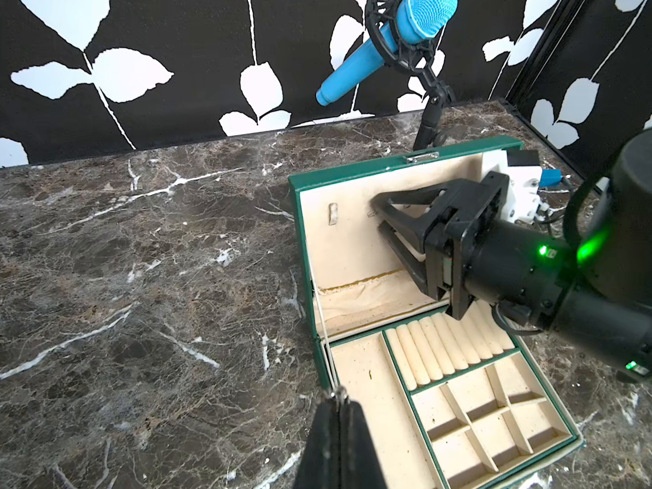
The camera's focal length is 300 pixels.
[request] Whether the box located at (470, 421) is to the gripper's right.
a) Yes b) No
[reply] a)
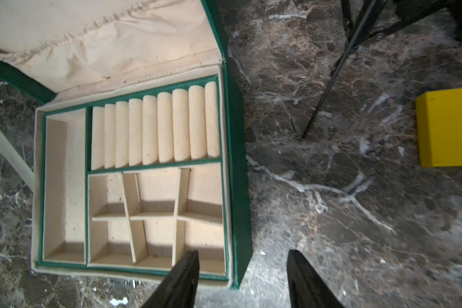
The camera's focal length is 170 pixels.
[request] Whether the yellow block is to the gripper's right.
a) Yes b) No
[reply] a)
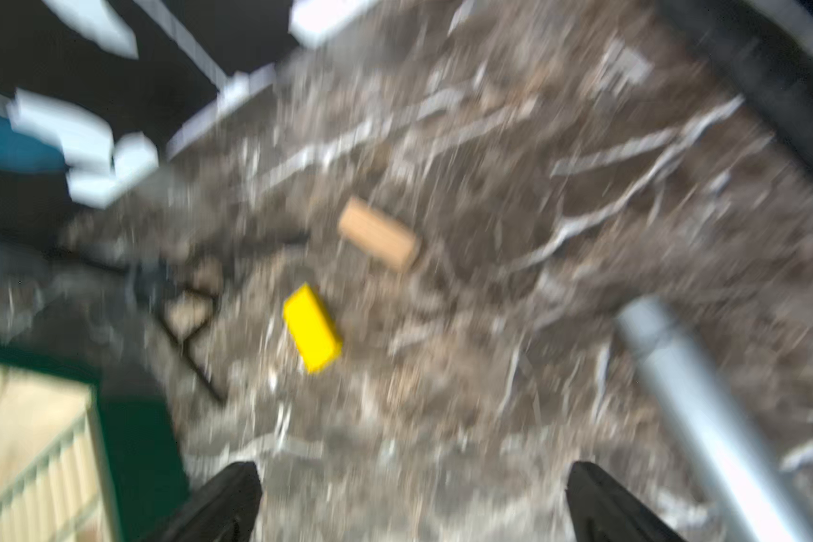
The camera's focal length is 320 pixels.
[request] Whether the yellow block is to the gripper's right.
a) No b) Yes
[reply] a)
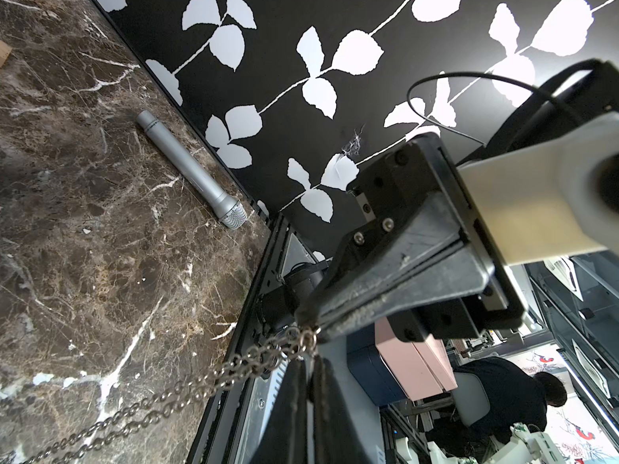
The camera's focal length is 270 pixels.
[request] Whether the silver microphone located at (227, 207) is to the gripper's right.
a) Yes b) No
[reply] b)
